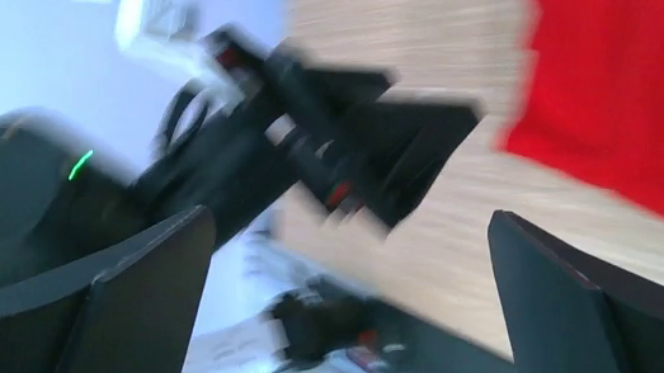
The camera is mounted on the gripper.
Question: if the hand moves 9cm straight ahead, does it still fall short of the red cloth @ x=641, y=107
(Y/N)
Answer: Y

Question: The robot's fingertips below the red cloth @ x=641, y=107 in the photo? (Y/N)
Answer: Y

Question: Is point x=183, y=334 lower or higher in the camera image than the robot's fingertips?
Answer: lower

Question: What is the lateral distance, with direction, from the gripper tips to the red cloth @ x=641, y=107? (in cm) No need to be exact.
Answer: 22cm right

